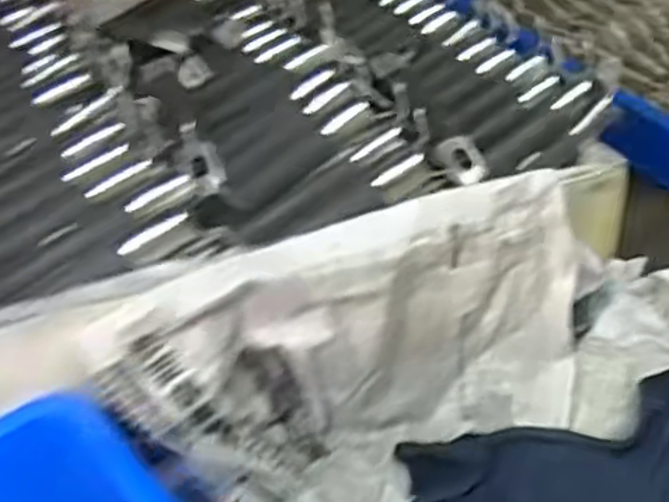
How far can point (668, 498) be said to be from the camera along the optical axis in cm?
55.2

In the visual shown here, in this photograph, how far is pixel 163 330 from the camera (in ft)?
1.695

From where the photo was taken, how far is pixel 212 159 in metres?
0.662

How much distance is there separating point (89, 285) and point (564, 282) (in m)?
0.305

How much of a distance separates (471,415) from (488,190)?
0.177 metres

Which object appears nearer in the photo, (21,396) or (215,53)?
(21,396)

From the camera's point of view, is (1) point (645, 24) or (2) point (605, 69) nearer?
(2) point (605, 69)

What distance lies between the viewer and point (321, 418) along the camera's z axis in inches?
23.04

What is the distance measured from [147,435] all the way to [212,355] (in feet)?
0.190

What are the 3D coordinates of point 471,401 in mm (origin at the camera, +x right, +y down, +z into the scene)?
(101, 111, 611)

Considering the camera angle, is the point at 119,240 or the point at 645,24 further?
the point at 645,24

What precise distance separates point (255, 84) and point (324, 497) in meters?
0.347

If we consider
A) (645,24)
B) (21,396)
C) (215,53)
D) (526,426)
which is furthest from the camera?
(645,24)

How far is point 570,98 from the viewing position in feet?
2.230

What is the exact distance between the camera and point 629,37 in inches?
41.46

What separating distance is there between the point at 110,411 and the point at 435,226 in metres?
0.222

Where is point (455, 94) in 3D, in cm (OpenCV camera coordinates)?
(10.6, -13.6, 73.5)

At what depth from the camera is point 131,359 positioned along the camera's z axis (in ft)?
1.680

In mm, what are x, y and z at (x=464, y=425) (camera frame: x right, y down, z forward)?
(96, 130, 614)

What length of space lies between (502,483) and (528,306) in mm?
126

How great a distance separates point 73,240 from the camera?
1.888ft

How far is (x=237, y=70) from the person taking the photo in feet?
2.558

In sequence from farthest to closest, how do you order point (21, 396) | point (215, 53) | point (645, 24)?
1. point (645, 24)
2. point (215, 53)
3. point (21, 396)
